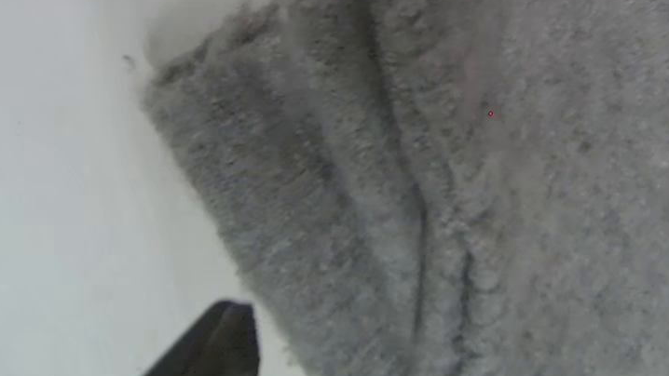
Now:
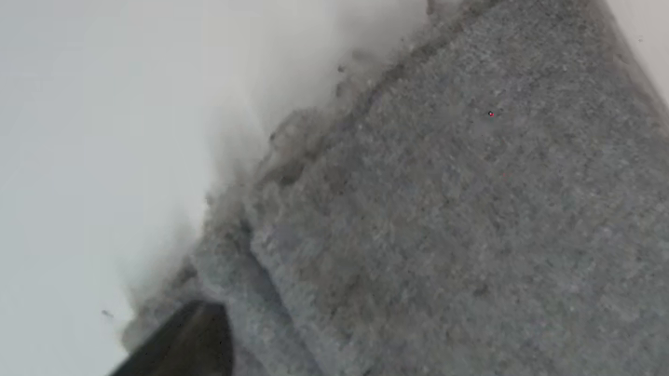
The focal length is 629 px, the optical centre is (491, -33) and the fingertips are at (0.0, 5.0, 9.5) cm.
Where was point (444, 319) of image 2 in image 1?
[550, 168]
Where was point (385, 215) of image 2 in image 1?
[520, 27]
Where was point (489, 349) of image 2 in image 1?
[579, 211]
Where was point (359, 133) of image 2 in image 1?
out of view
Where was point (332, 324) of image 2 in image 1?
[467, 146]
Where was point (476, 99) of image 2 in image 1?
out of view
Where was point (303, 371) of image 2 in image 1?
[395, 195]
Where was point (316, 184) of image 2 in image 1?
out of view
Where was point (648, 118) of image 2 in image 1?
out of view
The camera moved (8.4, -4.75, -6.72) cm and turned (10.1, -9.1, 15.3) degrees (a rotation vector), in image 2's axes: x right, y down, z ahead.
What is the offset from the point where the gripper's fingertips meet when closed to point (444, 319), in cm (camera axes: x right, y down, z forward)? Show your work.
Match in image 1: (550, 168)
Lens distortion: small
With the camera's turn undone = (550, 168) rotated by (-10.1, 9.1, -15.3) degrees = (734, 268)
Disparity in x = 734 − 444 = 290 px
Pixels from centre = 734 − 491 = 243 px
Depth = (focal length × move right − pixels from centre × move ahead) / disparity = (629 × 8.4 − 243 × (-6.72)) / 290 = (5283.6 − (-1632.96)) / 290 = 6916.56 / 290 = 23.9 cm
Right of the camera ≈ -1.7 cm
Down from the camera ≈ 12.6 cm
Offset = (right, down, depth) − fingertips = (-1.7, 12.6, 23.9) − (0.0, 5.0, 9.5) = (-1.7, 7.6, 14.4) cm
Would closing now pinch that exact spot? no
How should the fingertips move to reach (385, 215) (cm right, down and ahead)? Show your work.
Match in image 1: (520, 27)
Lens distortion: small
With the camera's turn undone = (520, 27) rotated by (-10.1, 9.1, -15.3) degrees = (654, 119)
Disparity in x = 654 − 385 = 269 px
Pixels from centre = 654 − 491 = 163 px
Depth = (focal length × move right − pixels from centre × move ahead) / disparity = (629 × 8.4 − 163 × (-6.72)) / 269 = (5283.6 − (-1095.36)) / 269 = 6378.96 / 269 = 23.7 cm
Right of the camera ≈ -4.0 cm
Down from the camera ≈ 8.8 cm
Offset = (right, down, depth) − fingertips = (-4.0, 8.8, 23.7) − (0.0, 5.0, 9.5) = (-4.0, 3.8, 14.2) cm
Would closing now pinch that exact spot? no
